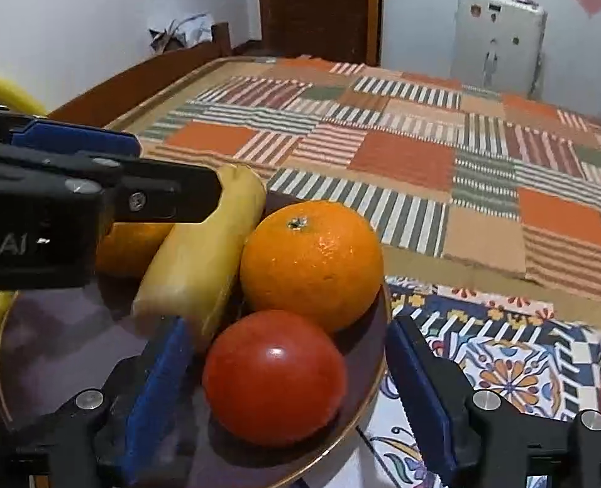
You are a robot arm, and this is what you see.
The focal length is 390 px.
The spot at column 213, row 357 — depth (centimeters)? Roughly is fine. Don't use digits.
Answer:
Thirteen centimetres.
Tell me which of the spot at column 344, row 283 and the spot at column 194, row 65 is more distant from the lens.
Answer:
The spot at column 194, row 65.
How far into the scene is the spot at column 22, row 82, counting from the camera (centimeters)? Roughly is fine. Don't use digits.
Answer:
One hundred seven centimetres.
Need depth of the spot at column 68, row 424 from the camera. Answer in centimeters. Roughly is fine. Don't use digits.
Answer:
Six centimetres.
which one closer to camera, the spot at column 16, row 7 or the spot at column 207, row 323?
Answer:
The spot at column 207, row 323.
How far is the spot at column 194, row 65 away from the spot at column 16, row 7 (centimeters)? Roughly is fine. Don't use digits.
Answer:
Seventy-five centimetres.
